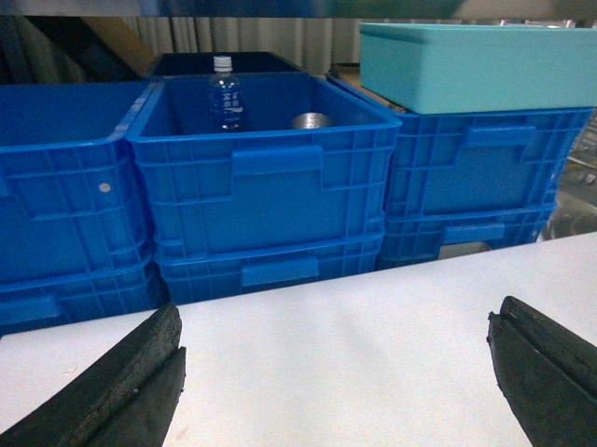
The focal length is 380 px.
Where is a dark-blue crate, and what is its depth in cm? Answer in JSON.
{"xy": [268, 185], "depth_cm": 44.8}
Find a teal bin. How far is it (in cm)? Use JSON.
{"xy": [434, 69], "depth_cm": 46.1}
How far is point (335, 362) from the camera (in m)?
0.404
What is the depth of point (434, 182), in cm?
55.5
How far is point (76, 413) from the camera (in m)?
0.068
